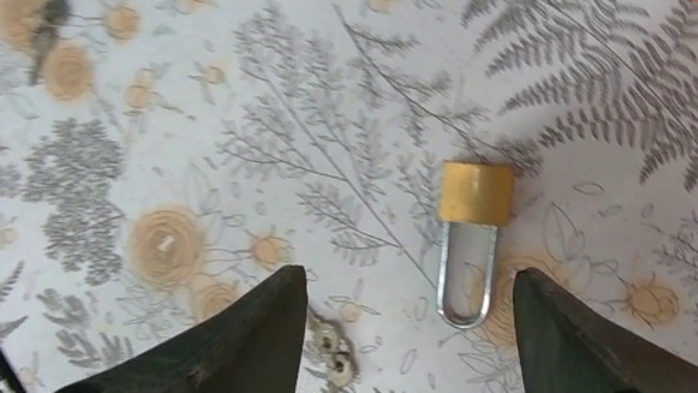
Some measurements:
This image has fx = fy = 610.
Prompt: What lateral offset separates the long-shackled padlock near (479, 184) from the gripper's fingertips in mm?
Response: 29 millimeters to the right.

Prompt: how far ahead of the gripper tips is the long-shackled padlock along its axis
Report lengths in mm.
Response: 91 millimeters.

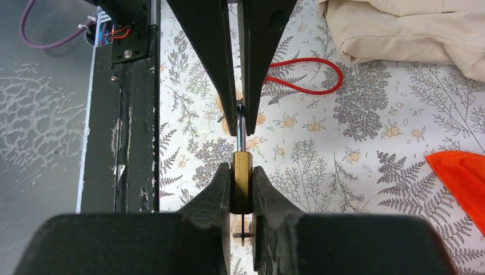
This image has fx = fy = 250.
Prompt: What lateral offset separates the beige cloth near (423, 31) from the gripper's fingertips in mm?
Response: 212 millimeters to the right.

Prompt: how far ahead of the gripper tips is the beige cloth along its axis
Report lengths in mm.
Response: 204 millimeters.

